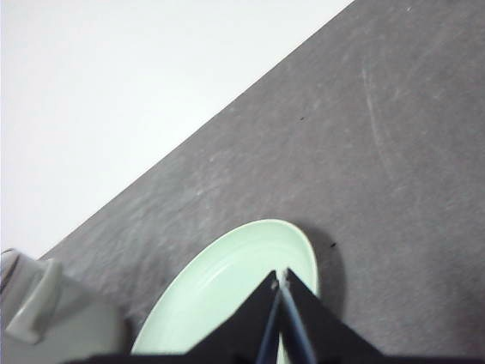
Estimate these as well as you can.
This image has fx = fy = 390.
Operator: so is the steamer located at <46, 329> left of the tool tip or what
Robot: Yes
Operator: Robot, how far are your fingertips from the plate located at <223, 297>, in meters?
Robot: 0.230m
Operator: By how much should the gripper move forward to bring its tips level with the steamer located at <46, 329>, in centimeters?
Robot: 13.9cm
